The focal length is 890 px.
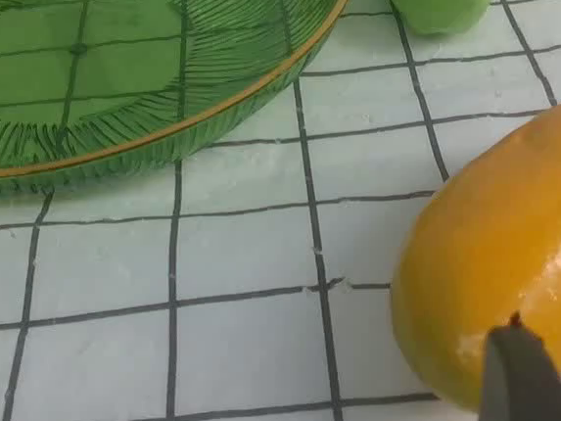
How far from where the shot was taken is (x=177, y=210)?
315 mm

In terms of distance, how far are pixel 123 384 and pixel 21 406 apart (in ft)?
0.100

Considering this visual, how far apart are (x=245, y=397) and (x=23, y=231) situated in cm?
10.9

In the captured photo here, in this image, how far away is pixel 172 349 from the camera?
0.273m

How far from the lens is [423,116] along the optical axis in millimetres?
343

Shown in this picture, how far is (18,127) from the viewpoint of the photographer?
1.181 feet

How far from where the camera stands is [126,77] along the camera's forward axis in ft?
1.240

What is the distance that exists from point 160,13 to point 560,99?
0.185 metres

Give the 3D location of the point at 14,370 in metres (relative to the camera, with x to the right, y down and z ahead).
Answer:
(-0.082, 0.049, 0.273)

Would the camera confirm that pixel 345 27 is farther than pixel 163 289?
Yes

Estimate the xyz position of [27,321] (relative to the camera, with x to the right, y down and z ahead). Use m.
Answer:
(-0.081, 0.036, 0.286)

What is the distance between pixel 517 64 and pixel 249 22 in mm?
120

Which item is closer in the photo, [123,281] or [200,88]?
[123,281]

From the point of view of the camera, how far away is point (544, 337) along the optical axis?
21.8cm

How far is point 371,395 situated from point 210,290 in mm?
64

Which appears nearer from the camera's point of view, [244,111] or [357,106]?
[244,111]

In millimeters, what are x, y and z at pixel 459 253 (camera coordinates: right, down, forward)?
(45, 11, 226)

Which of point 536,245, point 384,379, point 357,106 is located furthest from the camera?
point 357,106

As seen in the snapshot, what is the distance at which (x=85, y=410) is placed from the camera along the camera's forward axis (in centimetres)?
26.1

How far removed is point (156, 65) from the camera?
383 mm

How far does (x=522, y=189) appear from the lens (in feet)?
0.770

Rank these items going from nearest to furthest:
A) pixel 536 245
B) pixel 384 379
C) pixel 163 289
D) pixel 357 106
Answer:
pixel 536 245 < pixel 384 379 < pixel 163 289 < pixel 357 106

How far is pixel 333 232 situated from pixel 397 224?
2.2 cm
